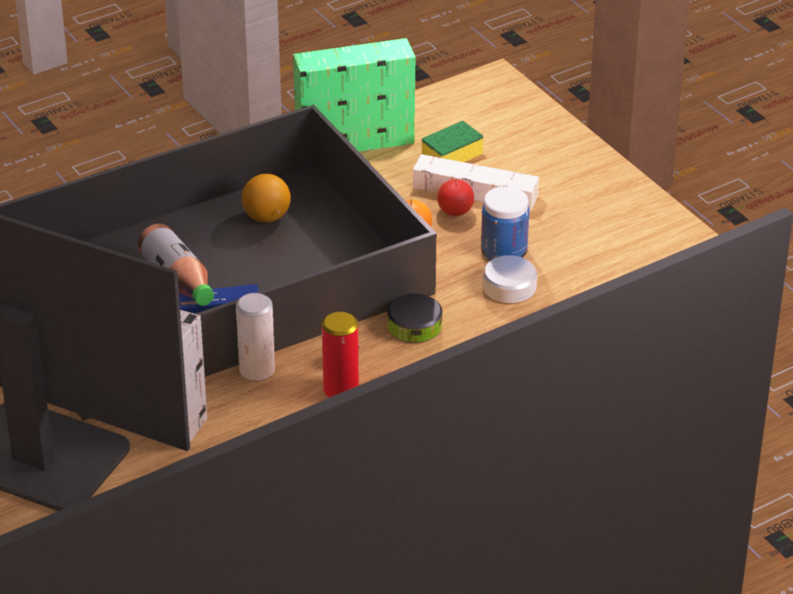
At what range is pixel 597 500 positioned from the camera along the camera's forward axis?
3.73 meters

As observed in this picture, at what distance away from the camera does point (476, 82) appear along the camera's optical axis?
4.12 metres

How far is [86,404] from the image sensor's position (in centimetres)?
324.3

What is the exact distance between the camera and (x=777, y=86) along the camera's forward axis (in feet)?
18.48

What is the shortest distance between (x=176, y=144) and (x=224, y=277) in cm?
180.3

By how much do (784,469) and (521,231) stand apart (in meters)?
1.16

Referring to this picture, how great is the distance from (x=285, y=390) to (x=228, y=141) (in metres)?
0.51

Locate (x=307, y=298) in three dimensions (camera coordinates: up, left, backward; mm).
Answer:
(-2, 134, -3520)

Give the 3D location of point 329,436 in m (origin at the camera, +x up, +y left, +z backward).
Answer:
(-0.196, 0.094, -3.281)

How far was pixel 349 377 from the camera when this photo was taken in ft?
11.26

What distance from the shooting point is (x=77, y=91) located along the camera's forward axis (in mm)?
5610

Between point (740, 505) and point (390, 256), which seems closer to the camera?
point (390, 256)

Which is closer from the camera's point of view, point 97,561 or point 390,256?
point 97,561

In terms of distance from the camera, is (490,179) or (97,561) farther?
(490,179)

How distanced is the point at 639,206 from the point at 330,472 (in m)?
0.81

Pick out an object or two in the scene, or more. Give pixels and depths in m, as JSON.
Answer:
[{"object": "can", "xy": [509, 279], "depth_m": 3.630}]

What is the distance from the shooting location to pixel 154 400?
3.17 metres

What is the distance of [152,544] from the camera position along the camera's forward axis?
10.500 ft
